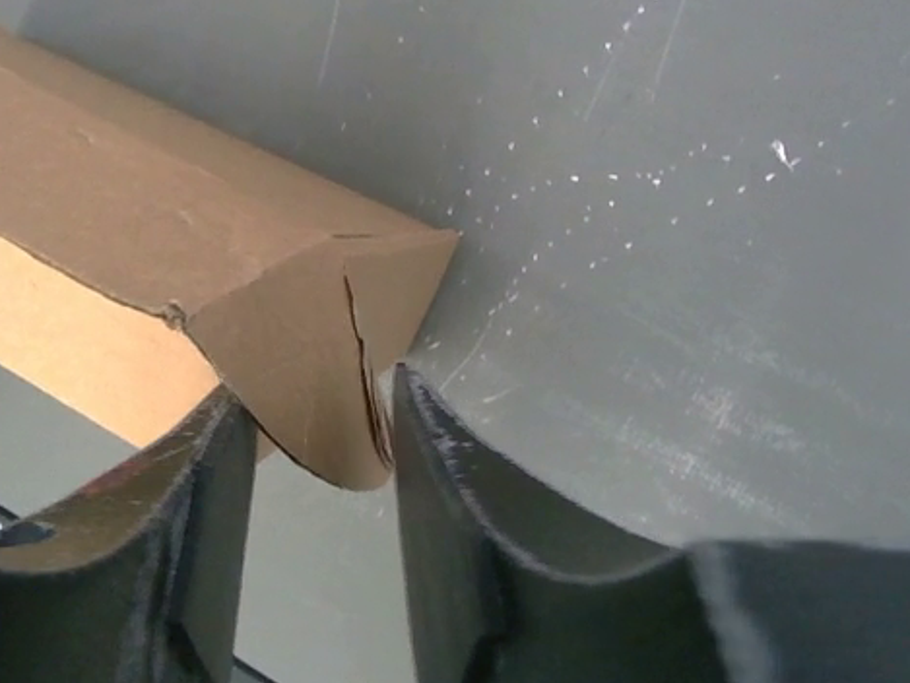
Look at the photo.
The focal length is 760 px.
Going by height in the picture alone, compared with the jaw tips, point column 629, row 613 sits lower.
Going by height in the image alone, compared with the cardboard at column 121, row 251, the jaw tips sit lower.
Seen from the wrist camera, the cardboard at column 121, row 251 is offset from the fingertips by 0.03 meters to the left.
